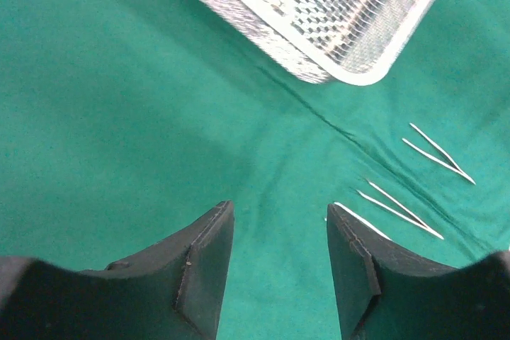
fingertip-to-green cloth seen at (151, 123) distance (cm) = 12.1
